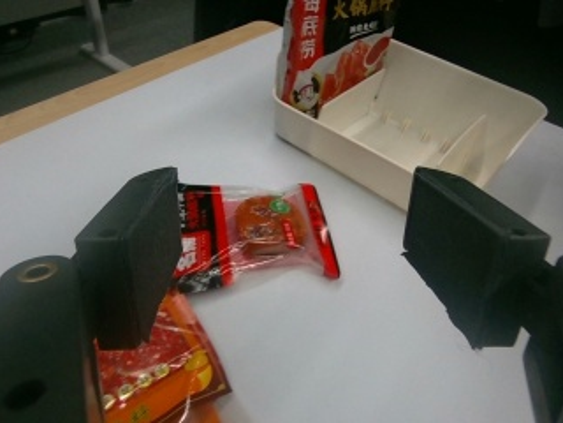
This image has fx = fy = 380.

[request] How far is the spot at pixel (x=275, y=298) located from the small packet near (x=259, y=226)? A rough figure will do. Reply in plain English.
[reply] It's about 6 cm.
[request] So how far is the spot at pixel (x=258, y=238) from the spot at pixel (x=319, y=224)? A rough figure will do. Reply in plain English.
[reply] About 6 cm.
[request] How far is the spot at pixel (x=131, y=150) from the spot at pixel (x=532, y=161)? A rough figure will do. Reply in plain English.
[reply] They're about 46 cm apart.
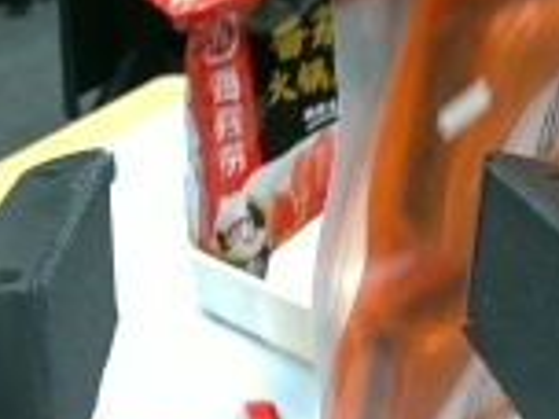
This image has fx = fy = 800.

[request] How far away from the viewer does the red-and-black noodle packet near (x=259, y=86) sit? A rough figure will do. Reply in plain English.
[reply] About 42 cm from the camera.
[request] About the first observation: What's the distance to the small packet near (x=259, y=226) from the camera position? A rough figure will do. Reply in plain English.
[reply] The small packet near (x=259, y=226) sits about 31 cm away.
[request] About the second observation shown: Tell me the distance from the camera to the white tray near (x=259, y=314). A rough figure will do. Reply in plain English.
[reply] The camera is 43 cm from the white tray near (x=259, y=314).
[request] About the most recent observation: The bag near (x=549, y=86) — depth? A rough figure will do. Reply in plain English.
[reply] About 18 cm from the camera.
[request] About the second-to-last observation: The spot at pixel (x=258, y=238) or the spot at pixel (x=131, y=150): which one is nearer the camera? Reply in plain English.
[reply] Going with the spot at pixel (x=258, y=238).
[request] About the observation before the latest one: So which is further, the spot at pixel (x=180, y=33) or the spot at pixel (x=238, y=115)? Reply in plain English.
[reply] The spot at pixel (x=180, y=33) is farther.
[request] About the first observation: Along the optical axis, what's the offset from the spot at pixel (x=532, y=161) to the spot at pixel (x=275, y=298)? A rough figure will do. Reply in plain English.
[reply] Looks like -17 cm.
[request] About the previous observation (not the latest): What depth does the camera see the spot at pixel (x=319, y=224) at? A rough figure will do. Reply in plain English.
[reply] Estimated at 33 cm.
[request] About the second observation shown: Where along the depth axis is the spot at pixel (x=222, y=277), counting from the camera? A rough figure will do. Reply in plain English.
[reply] Estimated at 43 cm.
